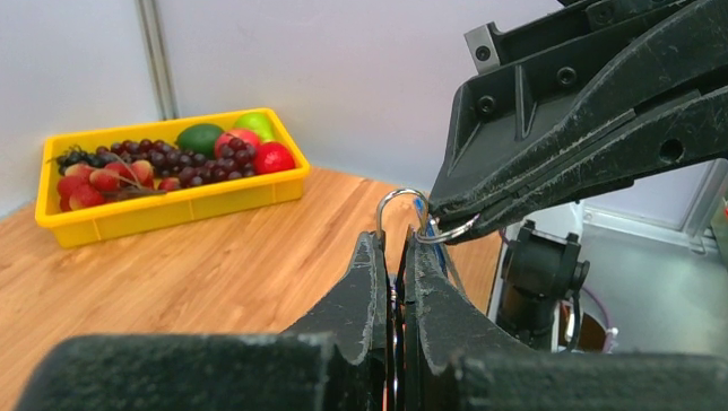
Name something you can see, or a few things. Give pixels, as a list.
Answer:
- keyring (400, 198)

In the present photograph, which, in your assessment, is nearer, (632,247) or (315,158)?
(632,247)

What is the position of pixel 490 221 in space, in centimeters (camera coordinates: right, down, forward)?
(3.4, 0.4, 12.8)

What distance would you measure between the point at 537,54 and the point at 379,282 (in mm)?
112

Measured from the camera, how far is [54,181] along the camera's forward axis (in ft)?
2.467

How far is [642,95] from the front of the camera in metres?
0.139

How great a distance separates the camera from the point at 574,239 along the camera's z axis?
0.509 meters

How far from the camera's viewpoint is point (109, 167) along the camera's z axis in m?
0.751

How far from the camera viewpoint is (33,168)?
0.815 metres

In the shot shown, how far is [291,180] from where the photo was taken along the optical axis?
779 millimetres

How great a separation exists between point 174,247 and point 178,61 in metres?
0.447

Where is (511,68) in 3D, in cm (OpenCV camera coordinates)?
(5.3, -4.9, 17.1)

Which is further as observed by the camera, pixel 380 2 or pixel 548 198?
pixel 380 2

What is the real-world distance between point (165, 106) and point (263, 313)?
1.986 feet

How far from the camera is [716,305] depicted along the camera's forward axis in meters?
0.646

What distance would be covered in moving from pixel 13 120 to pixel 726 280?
3.587 ft

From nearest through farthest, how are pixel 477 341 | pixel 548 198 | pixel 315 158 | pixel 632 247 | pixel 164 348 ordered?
pixel 164 348, pixel 477 341, pixel 548 198, pixel 632 247, pixel 315 158

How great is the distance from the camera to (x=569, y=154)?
134mm
